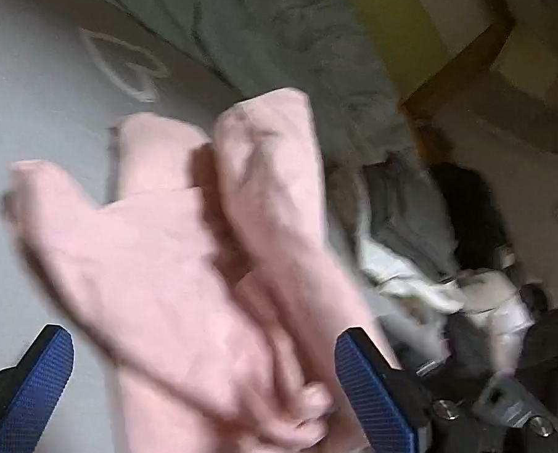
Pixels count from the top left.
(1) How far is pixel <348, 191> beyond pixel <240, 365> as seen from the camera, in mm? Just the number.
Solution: 397
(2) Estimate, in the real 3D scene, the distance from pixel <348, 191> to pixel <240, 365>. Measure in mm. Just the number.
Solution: 430
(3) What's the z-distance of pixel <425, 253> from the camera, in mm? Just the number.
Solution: 494
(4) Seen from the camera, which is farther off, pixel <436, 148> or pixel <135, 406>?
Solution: pixel <436, 148>
